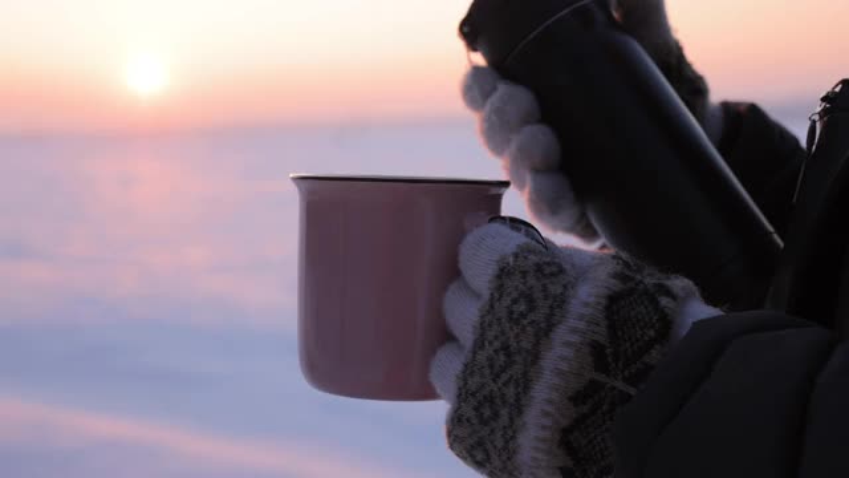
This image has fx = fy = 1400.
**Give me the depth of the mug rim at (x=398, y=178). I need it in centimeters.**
57 cm, roughly.

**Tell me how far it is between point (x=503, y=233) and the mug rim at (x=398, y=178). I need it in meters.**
Somewhere around 0.05 m.

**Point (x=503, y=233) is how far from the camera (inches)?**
Approximately 23 in.

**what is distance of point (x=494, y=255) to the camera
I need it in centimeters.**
The depth is 57 cm.

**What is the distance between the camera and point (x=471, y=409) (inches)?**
Approximately 23 in.

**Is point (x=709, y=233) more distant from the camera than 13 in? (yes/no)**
Yes.

